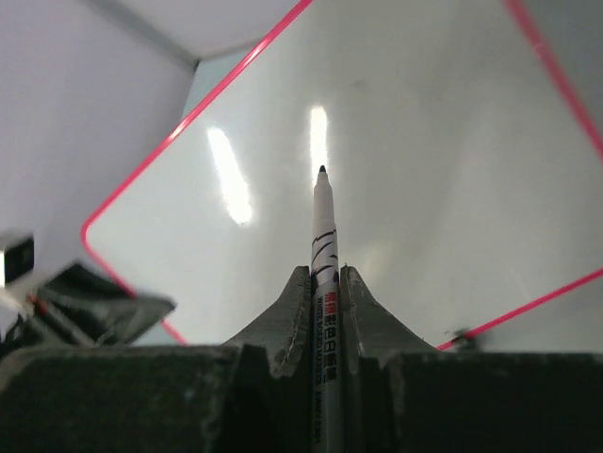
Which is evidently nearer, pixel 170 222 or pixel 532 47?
pixel 532 47

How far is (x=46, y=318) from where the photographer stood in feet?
1.34

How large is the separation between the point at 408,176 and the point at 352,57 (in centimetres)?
10.1

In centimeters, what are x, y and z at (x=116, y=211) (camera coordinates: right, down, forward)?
(-18.0, -1.4, 40.8)

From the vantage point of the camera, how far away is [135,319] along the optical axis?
0.42 m

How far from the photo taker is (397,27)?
11.13 inches

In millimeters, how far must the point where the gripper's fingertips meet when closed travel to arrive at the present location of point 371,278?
227

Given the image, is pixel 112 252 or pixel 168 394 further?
pixel 112 252

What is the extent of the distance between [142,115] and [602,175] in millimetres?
818

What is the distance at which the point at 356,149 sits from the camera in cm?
32.4

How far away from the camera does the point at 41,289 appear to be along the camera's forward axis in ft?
1.35

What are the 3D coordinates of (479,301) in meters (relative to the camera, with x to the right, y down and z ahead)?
(0.159, 0.067, 0.350)

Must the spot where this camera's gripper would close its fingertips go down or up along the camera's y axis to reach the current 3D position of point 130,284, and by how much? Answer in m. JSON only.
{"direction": "down", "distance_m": 0.044}

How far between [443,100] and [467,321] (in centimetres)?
19.8

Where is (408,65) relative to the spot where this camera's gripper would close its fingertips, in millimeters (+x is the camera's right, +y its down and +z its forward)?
(68, -135, 141)

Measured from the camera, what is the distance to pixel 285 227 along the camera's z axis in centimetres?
36.8

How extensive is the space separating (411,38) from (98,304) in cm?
37.3

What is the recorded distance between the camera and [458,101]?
0.953ft

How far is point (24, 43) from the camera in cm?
70.6

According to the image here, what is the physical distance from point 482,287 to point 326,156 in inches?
6.97

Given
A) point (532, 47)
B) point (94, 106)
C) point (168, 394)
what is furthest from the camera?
point (94, 106)

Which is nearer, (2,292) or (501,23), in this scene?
(501,23)

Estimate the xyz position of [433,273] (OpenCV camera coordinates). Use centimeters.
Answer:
(11.7, 4.1, 34.9)

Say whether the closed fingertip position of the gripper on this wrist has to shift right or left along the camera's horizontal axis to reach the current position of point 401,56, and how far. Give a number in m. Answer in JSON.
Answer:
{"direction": "right", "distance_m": 0.063}

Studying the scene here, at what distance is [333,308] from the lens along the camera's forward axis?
0.10 meters

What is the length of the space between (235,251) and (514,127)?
0.26 meters

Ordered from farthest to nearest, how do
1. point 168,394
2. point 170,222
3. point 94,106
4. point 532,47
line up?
point 94,106, point 170,222, point 532,47, point 168,394
